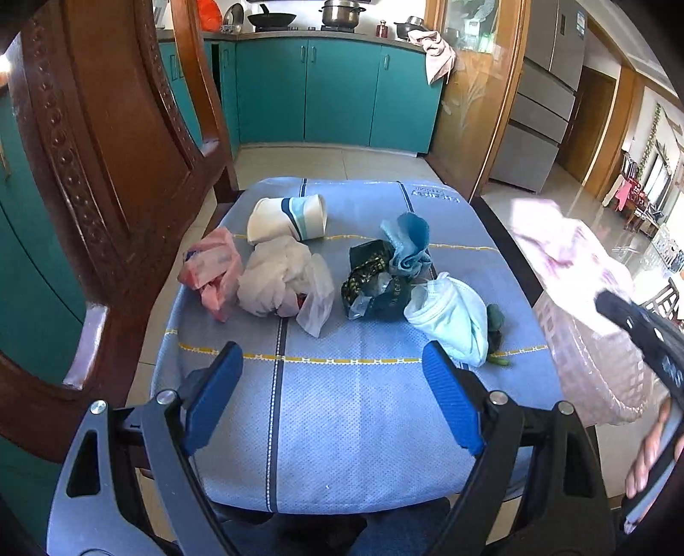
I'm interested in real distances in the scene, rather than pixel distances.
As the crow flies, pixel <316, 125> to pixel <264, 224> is 142.8 cm.
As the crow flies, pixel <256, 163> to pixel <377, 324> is 138.4 cm.
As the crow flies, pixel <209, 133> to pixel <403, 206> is 30.0 cm.
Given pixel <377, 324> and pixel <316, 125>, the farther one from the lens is pixel <316, 125>.
